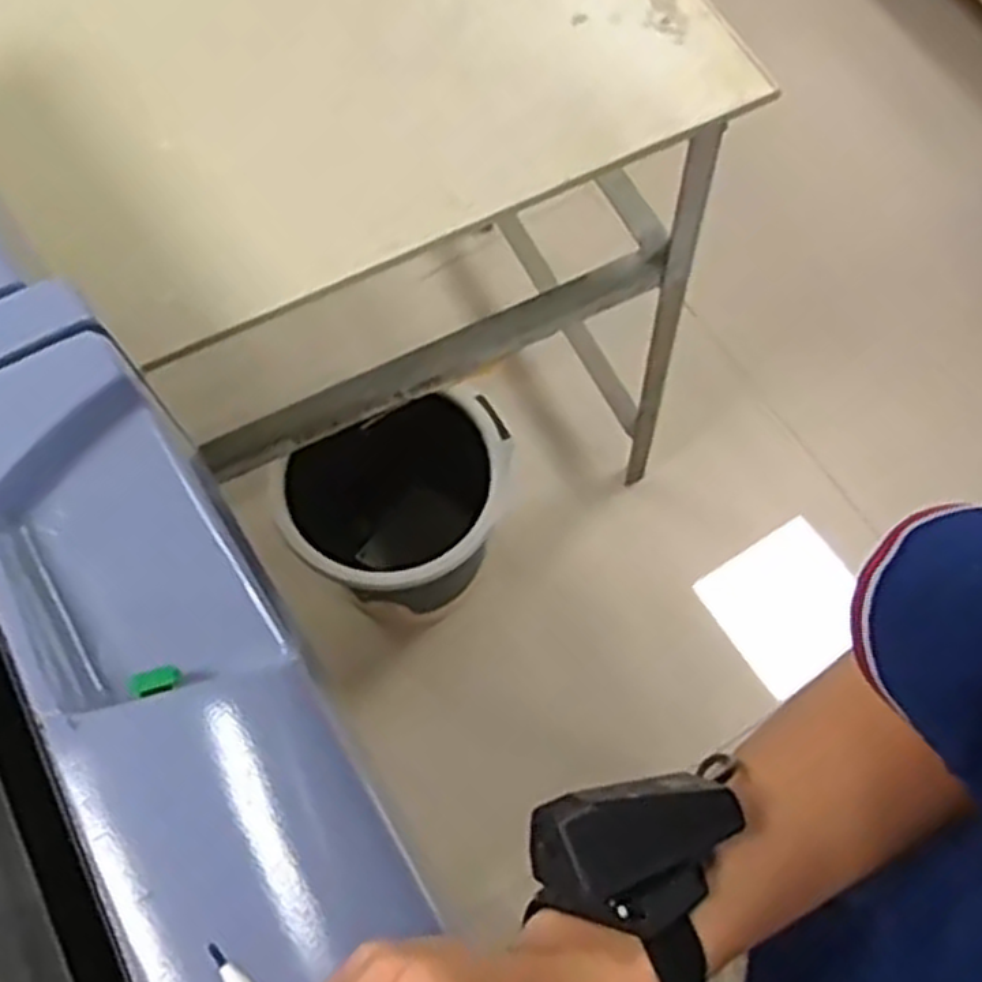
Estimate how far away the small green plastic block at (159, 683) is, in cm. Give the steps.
Edge pixels: (129, 688), (182, 674)
Physical size ≈ 2.0 cm
Apparent size = √((182 - 129)² + (688 - 674)²) = 55 px
Focal length ≈ 1020 px
Distance from the camera = focal length × physical size / apparent size = 1020 × 2.0 / 55 = 37.1 cm
